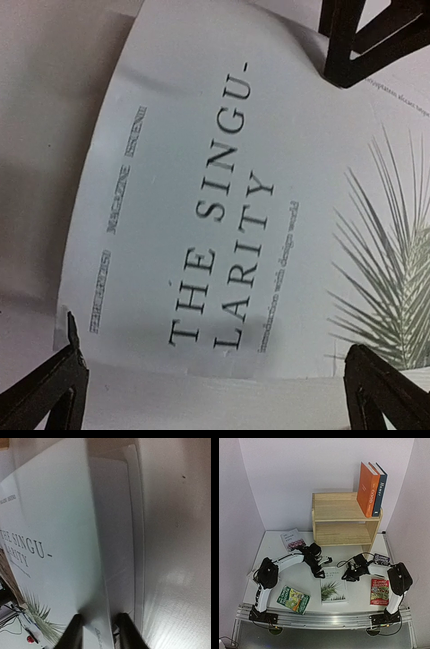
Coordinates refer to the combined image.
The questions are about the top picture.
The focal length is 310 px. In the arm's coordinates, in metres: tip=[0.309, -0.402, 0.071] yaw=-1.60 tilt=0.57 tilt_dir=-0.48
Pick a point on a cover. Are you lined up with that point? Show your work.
Cover: at (235, 179)
Going straight down, the gripper lands at: (200, 340)
Gap right in the picture ≈ 0.014 m
Gap up in the picture ≈ 0.066 m
Picture right, in the arm's axes = (cos(yaw), sin(yaw)) = (cos(-1.60), sin(-1.60)) = (-0.029, -1.000)
Picture up, in the arm's axes = (-sin(yaw), cos(yaw)) = (1.000, -0.029)
Move = gap right × picture right + gap up × picture up = 0.014 × (-0.029, -1.000) + 0.066 × (1.000, -0.029) = (0.066, -0.016) m
Goal = tip + move = (0.309, -0.402) + (0.066, -0.016) = (0.375, -0.418) m
Length of the move = √(0.066² + (-0.016)²) = 0.068 m
Lined up (within 0.02 m)? 0.068 ≥ 0.02, so no
